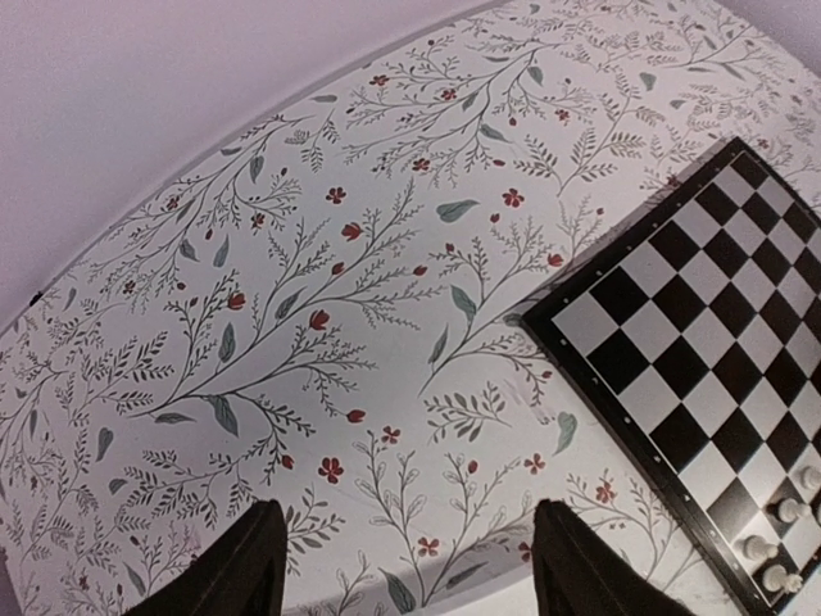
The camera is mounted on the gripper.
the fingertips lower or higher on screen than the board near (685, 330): Lower.
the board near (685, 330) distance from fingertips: 241mm.
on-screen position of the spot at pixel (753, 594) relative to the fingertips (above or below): Below.
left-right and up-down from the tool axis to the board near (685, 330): 182mm to the right / 36mm down.
